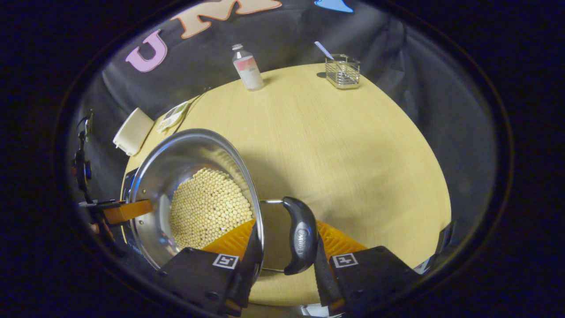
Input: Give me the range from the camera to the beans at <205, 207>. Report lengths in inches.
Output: Its depth is about 7.5 in.
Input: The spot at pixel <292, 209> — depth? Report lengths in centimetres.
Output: 12.0 cm or so.
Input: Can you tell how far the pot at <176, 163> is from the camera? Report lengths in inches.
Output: That's 7.8 in.
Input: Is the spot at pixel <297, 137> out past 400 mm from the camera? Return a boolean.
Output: False
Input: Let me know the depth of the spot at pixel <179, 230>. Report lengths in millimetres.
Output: I'd estimate 176 mm.
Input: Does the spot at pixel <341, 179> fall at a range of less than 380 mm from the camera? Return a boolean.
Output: True
